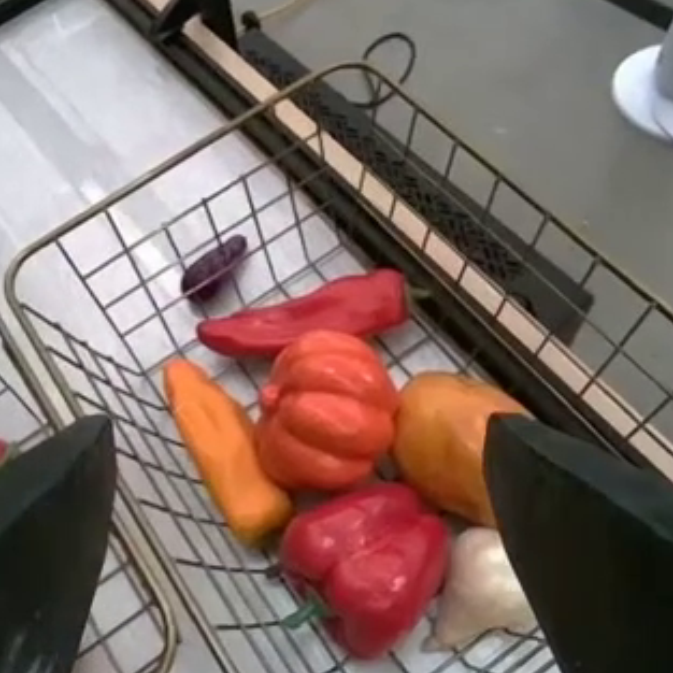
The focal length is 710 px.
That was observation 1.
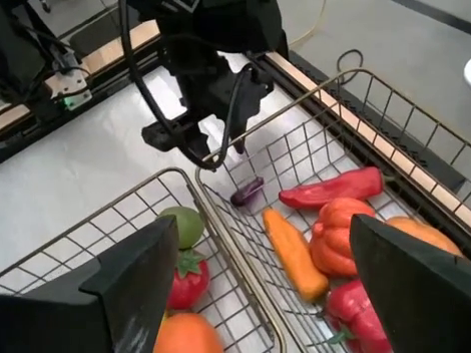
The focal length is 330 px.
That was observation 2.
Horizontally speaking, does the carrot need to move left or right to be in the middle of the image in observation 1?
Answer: right
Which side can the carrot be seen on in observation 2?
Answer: right
